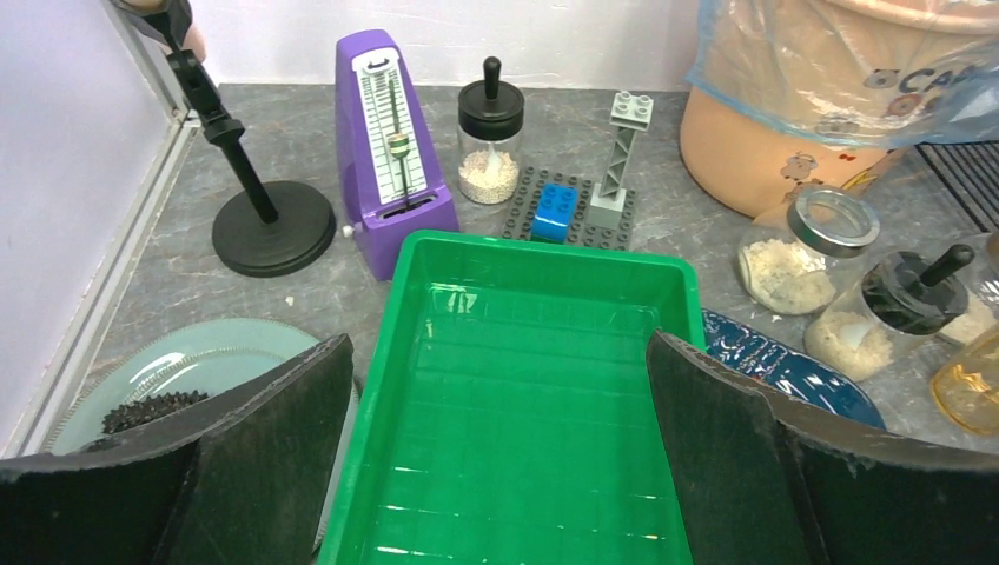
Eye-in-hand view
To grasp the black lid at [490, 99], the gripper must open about 60mm.
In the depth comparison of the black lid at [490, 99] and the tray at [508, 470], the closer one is the tray.
